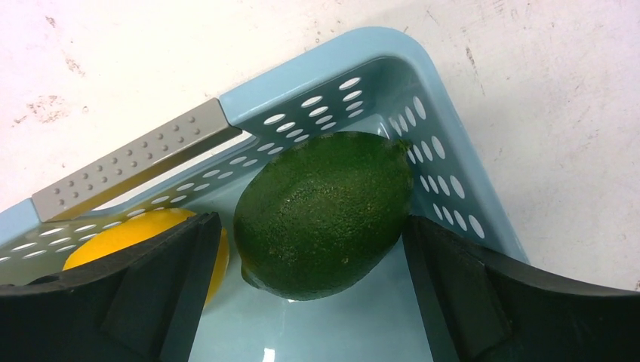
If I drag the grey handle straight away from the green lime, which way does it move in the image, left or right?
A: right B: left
B
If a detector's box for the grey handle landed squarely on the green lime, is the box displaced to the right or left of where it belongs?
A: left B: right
B
